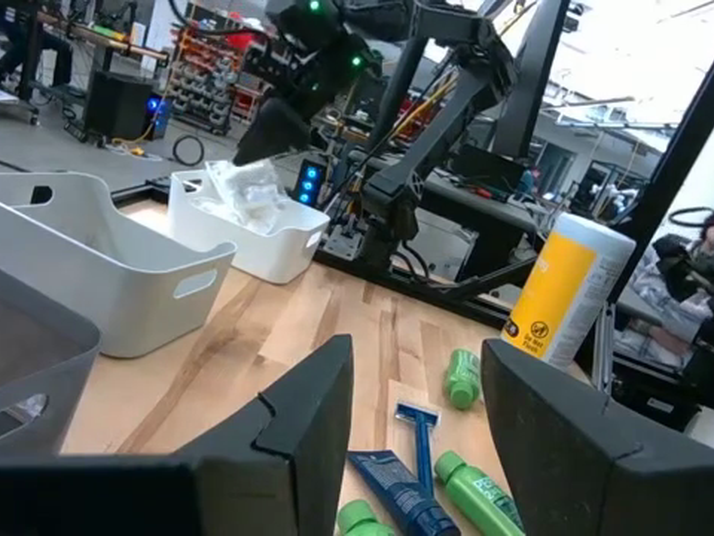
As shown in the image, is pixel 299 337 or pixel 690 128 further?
pixel 690 128

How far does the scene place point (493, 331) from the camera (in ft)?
2.510

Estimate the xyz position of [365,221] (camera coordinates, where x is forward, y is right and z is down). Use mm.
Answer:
(790, 14, -76)

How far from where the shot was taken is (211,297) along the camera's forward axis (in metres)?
0.473

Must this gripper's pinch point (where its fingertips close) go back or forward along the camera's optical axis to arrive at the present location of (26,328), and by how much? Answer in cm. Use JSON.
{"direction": "forward", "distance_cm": 18.3}

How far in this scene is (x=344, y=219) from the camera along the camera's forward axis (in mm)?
840

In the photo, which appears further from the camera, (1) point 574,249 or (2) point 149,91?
(2) point 149,91

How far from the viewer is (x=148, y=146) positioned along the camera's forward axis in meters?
3.823

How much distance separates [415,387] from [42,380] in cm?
35.9

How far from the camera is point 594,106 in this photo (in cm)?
398.1

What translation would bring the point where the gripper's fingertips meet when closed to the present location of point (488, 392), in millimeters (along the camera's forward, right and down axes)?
(-10, 13, 6)

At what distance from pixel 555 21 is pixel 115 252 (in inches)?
41.03

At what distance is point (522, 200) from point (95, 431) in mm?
1300

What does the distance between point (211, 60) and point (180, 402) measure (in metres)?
4.140

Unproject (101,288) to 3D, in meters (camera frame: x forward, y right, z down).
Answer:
(0.375, -0.196, 0.016)

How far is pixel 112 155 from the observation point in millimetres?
3508

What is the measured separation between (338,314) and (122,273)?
30.0 centimetres

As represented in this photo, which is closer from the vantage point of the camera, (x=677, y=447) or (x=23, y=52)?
(x=677, y=447)

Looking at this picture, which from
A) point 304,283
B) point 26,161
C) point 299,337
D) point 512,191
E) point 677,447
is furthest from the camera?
point 26,161

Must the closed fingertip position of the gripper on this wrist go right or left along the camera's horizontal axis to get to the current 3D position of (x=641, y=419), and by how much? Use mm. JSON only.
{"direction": "right", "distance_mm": 27}

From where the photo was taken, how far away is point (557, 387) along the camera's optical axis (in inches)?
3.06

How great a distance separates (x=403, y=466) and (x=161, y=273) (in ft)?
0.796

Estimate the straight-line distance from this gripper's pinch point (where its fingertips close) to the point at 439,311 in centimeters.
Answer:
65.7

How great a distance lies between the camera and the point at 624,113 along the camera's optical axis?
3.915m

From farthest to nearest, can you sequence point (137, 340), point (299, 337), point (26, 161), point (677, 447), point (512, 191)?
point (26, 161)
point (512, 191)
point (299, 337)
point (137, 340)
point (677, 447)

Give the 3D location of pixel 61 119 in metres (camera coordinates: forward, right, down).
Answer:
(3.730, -2.246, -1.127)

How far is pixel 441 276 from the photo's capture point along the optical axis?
0.951m
